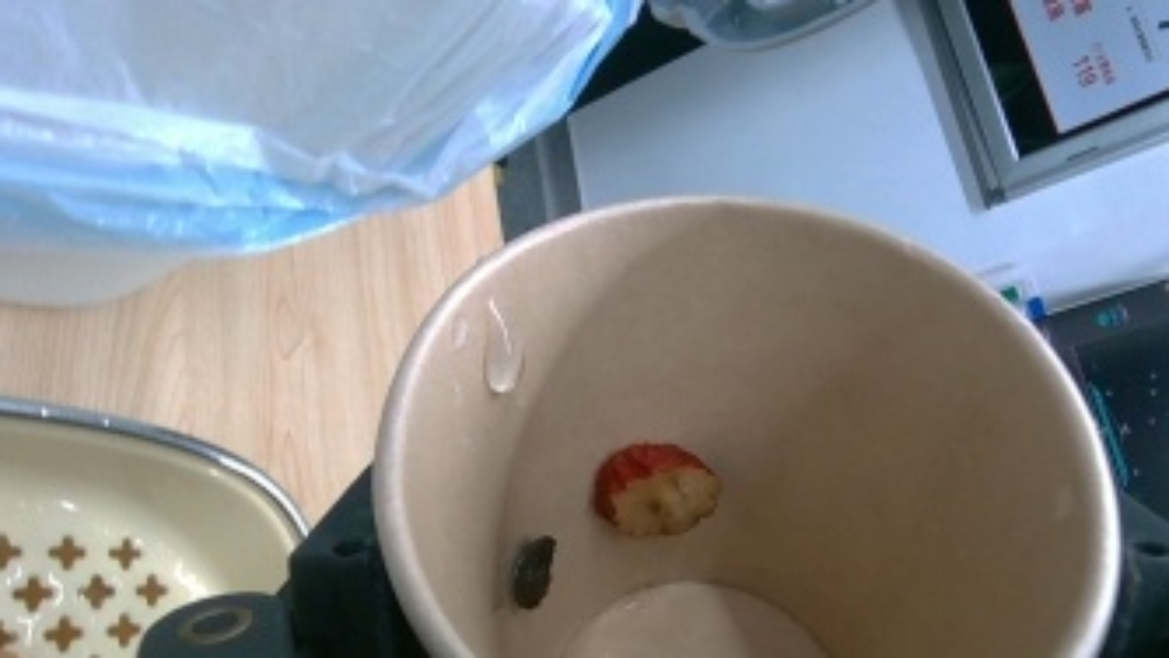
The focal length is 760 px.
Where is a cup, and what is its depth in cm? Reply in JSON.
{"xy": [747, 509], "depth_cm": 14.3}
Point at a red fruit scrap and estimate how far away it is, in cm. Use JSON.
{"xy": [659, 488], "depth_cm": 13.1}
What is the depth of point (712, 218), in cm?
9.4
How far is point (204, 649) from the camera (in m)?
0.06
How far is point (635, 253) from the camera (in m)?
0.10
